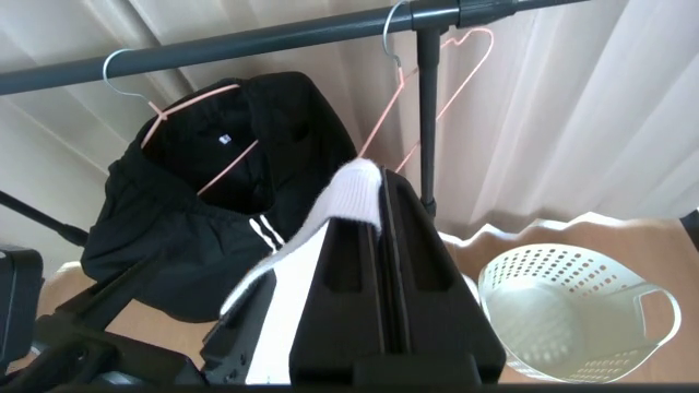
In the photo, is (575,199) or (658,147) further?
(575,199)

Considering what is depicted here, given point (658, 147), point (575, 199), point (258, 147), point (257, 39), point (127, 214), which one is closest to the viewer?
point (257, 39)

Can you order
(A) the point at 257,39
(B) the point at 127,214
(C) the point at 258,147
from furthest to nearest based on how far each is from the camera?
(C) the point at 258,147 > (B) the point at 127,214 > (A) the point at 257,39

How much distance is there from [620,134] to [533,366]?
0.73 metres

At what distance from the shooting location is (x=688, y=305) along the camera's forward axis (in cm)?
111.6

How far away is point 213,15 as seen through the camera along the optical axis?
0.58 m

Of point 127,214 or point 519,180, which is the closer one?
point 127,214

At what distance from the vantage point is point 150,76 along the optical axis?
2.092ft

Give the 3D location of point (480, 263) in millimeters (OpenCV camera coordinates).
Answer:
(498, 252, 1302)

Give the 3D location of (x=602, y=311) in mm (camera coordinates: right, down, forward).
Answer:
(766, 347, 1039)

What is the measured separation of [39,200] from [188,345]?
0.72 meters

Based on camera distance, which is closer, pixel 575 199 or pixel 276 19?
pixel 276 19

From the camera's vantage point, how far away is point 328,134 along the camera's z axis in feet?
2.11

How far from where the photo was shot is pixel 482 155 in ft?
3.03

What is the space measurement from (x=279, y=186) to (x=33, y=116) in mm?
572

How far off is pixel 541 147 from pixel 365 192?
3.067ft

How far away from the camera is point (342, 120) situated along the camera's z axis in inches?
31.25

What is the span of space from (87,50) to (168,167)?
0.32 meters

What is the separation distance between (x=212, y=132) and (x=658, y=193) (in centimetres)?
132.1

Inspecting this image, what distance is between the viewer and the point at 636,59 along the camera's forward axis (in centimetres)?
66.1

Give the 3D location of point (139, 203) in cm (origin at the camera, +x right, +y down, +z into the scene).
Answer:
(-26.4, 1.1, 45.5)

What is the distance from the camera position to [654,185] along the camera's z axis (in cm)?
105.6

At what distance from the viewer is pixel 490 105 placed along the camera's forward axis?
2.531 feet
